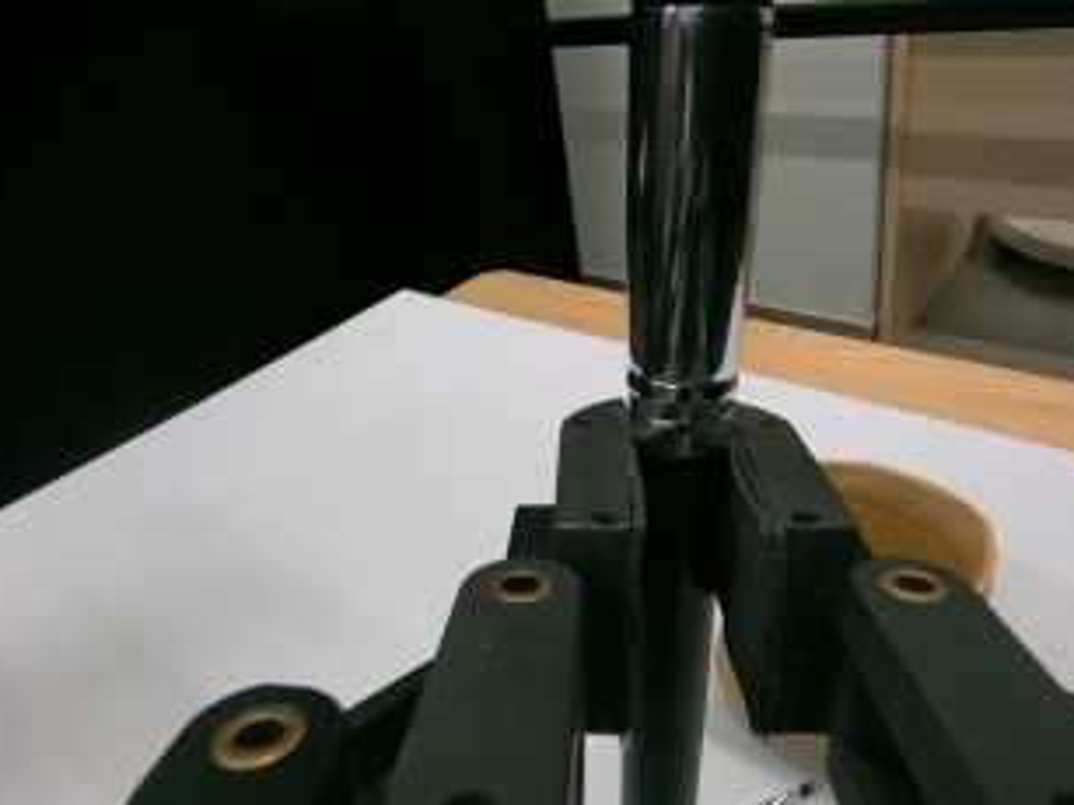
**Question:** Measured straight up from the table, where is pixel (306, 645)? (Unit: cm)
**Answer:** 0.0

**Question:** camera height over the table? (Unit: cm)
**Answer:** 24.0

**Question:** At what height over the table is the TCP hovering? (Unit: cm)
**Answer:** 17.2

